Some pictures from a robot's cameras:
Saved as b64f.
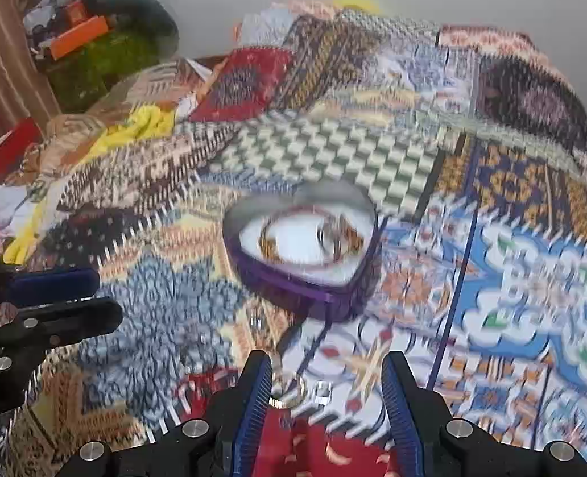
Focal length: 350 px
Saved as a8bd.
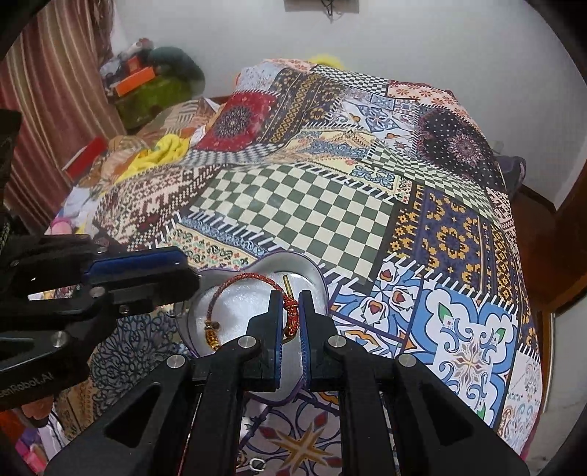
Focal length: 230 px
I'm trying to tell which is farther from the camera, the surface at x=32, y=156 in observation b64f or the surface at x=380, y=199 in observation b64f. the surface at x=32, y=156 in observation b64f
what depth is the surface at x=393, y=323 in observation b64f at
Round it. approx. 20 cm
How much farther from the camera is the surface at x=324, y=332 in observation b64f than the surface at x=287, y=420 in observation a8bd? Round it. 8 cm
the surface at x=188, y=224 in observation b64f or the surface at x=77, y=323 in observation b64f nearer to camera the surface at x=77, y=323 in observation b64f
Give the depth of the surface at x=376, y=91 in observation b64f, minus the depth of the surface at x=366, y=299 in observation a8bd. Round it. 36 cm
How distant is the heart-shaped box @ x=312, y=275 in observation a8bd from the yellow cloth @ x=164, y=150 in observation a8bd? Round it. approx. 57 cm
